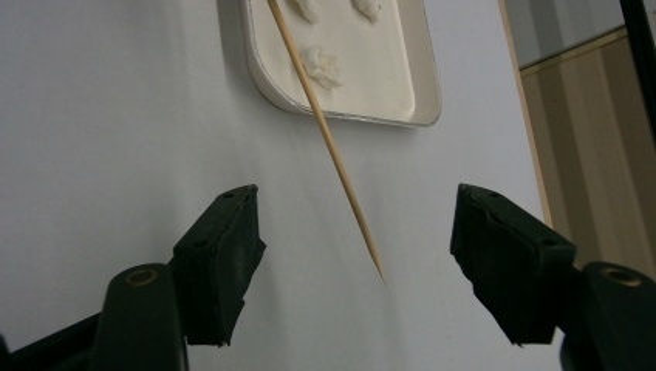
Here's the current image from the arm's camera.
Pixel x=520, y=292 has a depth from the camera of 7.0 centimetres.
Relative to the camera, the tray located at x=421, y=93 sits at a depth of 24.3 centimetres.
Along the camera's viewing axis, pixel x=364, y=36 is 22.1 centimetres out.
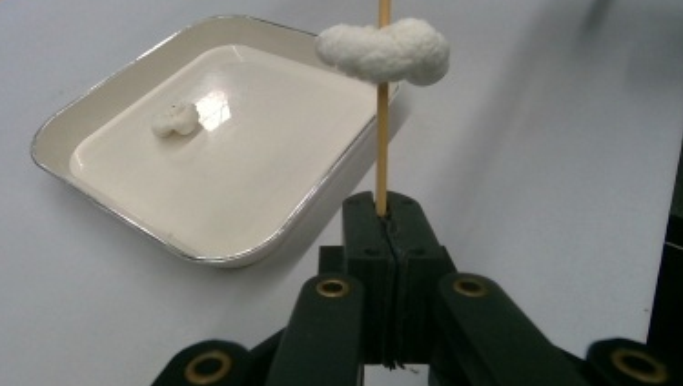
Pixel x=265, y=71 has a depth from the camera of 24.6 centimetres.
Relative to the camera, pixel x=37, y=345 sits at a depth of 14.6 centimetres.
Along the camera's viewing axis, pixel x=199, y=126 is 21.7 centimetres out.
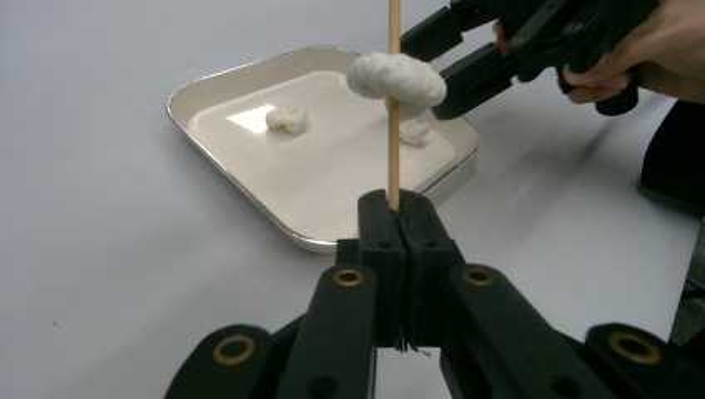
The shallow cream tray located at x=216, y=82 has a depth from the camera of 22.9 centimetres.
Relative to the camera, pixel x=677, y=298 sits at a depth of 18.8 centimetres.
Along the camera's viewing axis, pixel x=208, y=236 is 16.9 centimetres out.
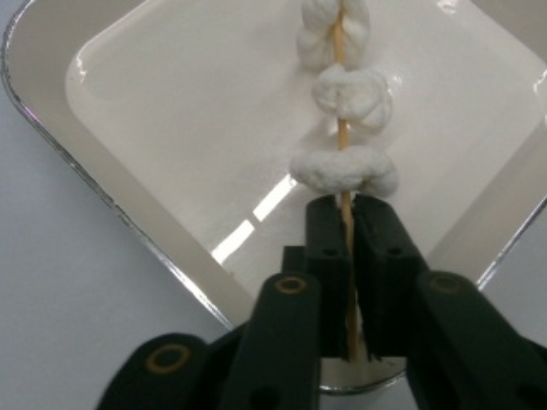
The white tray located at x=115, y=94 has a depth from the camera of 12.6 centimetres.
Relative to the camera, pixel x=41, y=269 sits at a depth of 11.4 centimetres.
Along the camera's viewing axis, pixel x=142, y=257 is 11.5 centimetres out.
